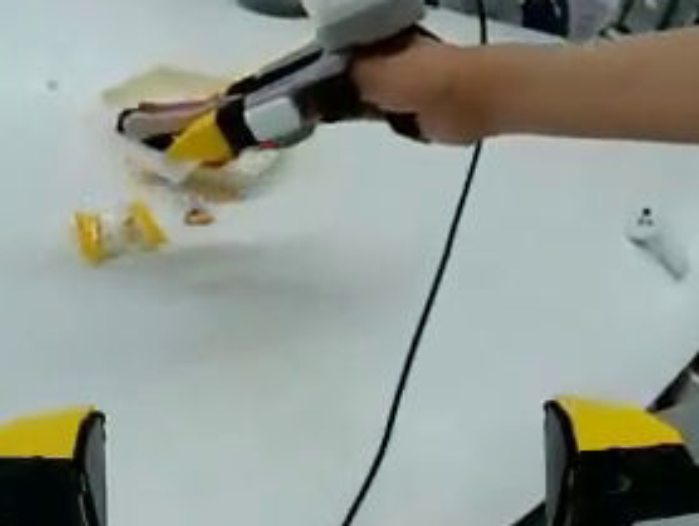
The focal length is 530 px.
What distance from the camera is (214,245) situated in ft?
1.475

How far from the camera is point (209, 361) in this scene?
14.35 inches

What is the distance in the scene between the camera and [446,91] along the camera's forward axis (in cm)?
29.1

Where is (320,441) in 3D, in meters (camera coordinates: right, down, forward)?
(-0.018, 0.122, 0.350)

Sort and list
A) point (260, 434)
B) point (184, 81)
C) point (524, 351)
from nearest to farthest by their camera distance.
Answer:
point (260, 434)
point (524, 351)
point (184, 81)

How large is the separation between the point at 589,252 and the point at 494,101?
0.447 meters

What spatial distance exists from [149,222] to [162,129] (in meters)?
0.123

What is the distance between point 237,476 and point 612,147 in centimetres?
103.8

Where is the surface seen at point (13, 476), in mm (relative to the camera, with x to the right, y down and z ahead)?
(-60, 43, 79)

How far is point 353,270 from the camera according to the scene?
48.8 centimetres

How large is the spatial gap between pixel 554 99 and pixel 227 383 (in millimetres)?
276

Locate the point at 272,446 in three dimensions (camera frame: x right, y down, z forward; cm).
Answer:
(-4.8, 12.2, 33.4)

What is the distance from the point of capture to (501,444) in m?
0.394

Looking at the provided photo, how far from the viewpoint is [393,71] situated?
0.951ft

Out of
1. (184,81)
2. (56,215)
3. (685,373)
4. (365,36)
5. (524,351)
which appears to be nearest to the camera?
(365,36)

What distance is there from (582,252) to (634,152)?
58.7 cm

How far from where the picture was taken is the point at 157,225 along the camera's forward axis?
1.449 ft

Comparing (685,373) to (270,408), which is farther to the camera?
(685,373)

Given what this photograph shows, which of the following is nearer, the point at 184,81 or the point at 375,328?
the point at 375,328

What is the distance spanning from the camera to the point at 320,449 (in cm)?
34.5

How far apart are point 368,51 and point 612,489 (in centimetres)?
26.7

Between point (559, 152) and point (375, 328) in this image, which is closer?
point (375, 328)

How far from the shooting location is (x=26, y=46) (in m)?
0.573
